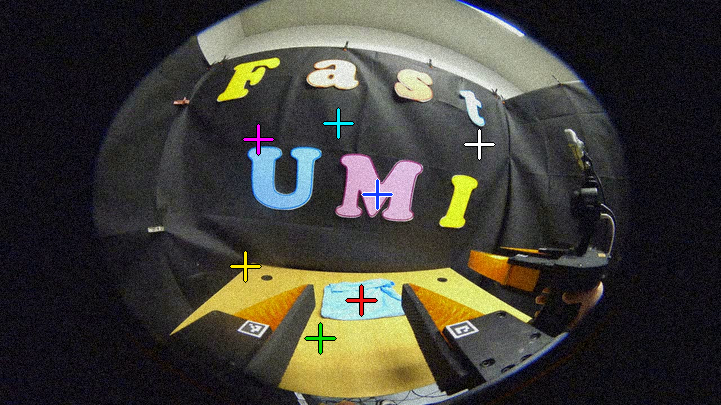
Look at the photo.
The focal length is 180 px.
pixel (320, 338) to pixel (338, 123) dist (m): 0.884
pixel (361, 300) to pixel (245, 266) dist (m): 0.637
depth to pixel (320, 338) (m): 0.349
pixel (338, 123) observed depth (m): 0.701
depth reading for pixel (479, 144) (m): 0.787
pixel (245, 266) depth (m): 0.762
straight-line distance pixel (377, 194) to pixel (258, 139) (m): 0.593
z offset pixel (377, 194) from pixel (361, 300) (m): 0.177
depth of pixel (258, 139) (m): 0.657
